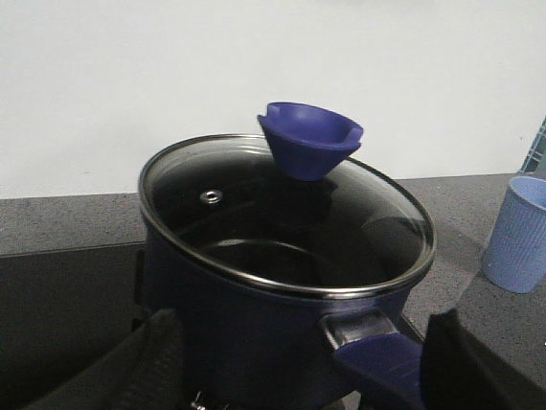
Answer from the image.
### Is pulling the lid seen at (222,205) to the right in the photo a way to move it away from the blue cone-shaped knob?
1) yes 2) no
2

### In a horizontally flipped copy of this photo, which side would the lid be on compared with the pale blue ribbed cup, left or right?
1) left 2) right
2

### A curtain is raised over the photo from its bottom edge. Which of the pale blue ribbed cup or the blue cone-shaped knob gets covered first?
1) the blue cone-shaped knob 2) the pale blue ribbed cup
2

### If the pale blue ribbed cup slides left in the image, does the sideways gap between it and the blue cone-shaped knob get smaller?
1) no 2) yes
2

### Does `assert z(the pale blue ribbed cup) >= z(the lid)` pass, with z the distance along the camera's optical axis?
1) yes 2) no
1

